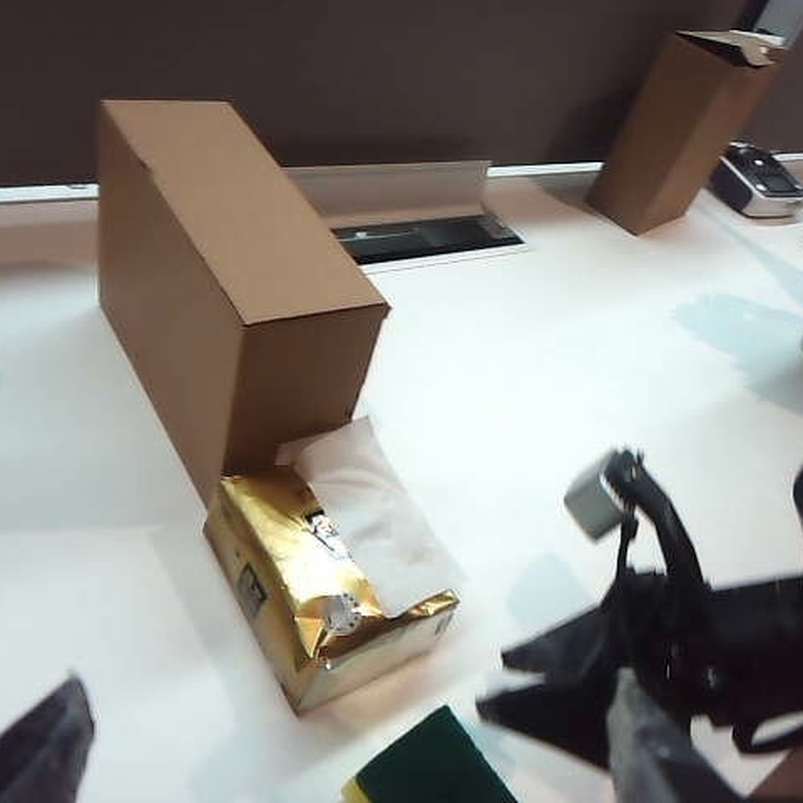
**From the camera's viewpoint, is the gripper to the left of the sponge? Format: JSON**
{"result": true}

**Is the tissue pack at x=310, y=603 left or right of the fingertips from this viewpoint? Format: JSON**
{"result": "left"}

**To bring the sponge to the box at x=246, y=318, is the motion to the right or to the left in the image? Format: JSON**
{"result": "left"}

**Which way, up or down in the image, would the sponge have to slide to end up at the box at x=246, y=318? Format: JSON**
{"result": "up"}

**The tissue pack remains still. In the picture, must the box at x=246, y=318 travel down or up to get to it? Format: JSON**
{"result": "down"}

